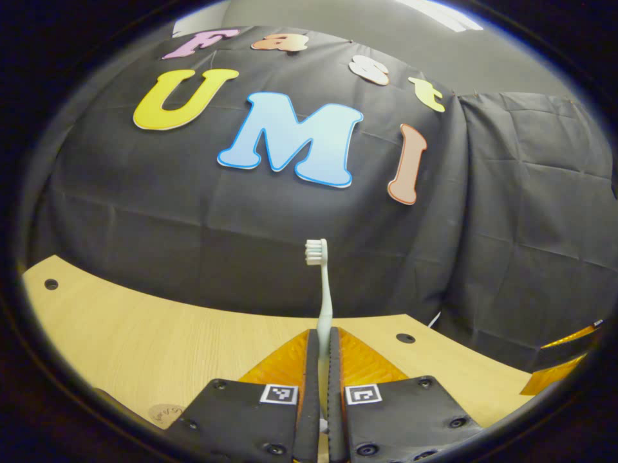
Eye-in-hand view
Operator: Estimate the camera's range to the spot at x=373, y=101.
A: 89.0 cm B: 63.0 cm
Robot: B
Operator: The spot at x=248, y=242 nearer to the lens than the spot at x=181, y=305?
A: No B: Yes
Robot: A
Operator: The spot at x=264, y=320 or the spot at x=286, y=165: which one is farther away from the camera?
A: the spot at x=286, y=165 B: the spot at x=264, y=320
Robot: A
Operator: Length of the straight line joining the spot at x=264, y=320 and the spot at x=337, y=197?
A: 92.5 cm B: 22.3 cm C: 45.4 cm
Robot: C
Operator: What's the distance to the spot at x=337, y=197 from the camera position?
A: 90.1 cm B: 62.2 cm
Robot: B
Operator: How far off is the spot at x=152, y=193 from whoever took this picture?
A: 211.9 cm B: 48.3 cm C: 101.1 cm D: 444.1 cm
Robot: B
